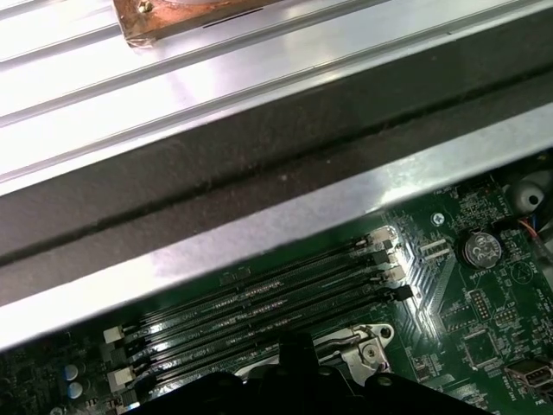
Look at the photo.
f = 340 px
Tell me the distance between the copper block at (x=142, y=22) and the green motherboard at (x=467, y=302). Around 26.9 centimetres
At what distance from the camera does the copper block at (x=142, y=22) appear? Around 22.9 centimetres
